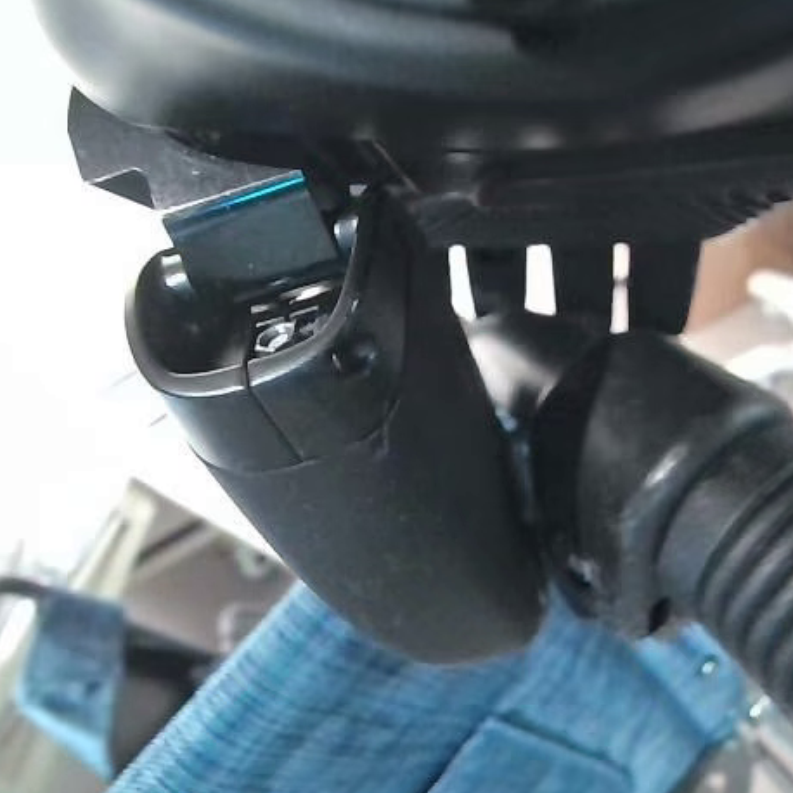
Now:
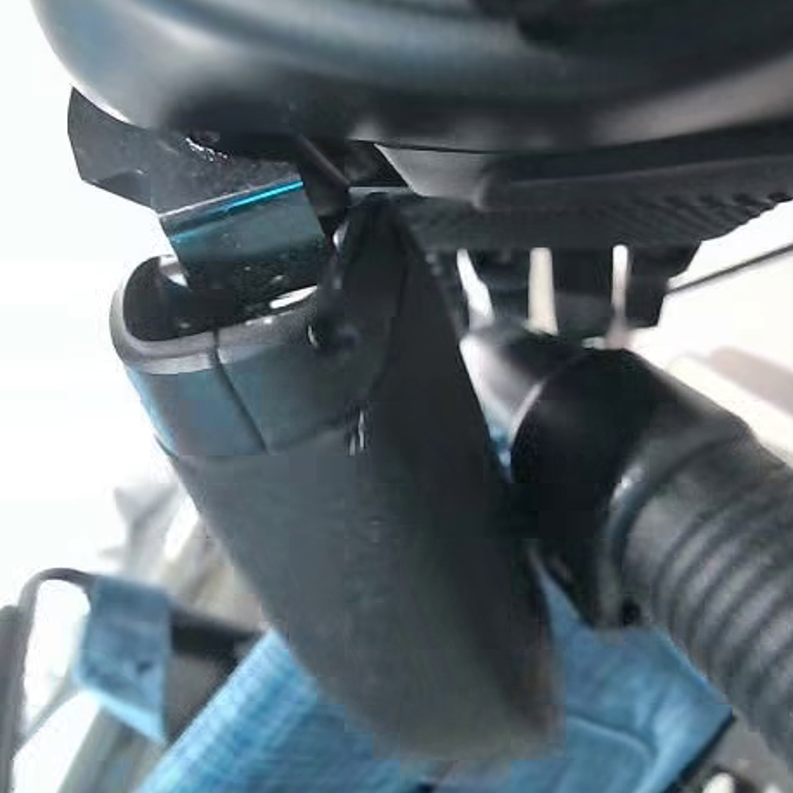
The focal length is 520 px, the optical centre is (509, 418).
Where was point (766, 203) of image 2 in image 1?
on the gripper
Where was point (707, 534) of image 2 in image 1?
moved
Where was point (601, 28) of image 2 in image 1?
on the gripper
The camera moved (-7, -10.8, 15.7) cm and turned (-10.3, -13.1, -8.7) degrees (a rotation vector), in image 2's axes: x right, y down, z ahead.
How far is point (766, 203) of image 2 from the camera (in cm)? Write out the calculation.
Same point in image 1: it moves with the camera, so can't triangulate
Depth ~ 7.6 cm
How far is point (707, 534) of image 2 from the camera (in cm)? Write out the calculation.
Same point in image 1: it moved, so can't triangulate
Depth ~ 8.0 cm
